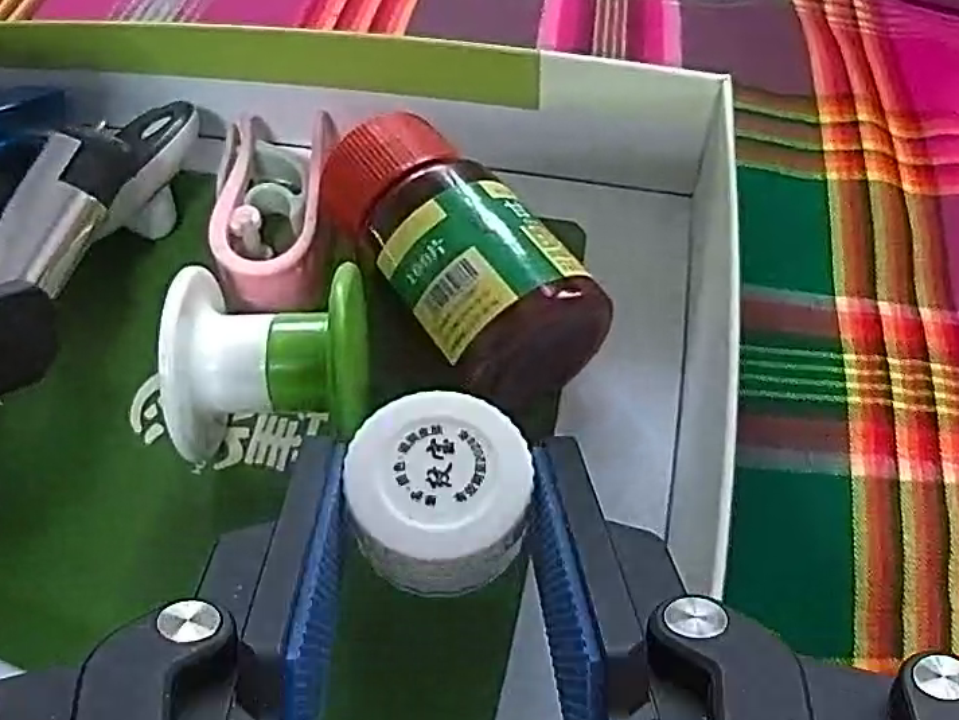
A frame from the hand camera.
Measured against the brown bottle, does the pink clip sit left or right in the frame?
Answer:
left
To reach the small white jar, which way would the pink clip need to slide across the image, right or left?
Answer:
right
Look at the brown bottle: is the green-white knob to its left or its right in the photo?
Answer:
left
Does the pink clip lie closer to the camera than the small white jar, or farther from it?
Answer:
farther
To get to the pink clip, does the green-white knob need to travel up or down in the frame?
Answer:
up
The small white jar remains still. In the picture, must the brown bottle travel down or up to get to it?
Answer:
down
